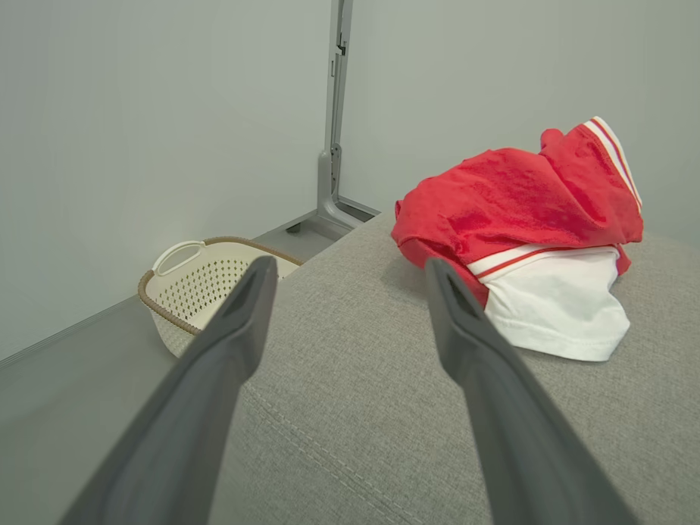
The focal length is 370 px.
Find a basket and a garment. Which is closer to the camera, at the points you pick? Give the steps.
Basket: pixel (182, 292), depth ≈ 70.4 cm
Garment: pixel (529, 217), depth ≈ 30.0 cm
Compare the depths: 30.0 < 70.4
Closer to the camera: garment
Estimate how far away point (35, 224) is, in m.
0.498
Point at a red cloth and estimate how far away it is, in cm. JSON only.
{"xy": [553, 198], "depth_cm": 29.1}
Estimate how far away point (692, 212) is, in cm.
66.2
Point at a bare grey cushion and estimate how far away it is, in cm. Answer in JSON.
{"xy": [694, 414], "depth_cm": 22.8}
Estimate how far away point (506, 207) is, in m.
0.307
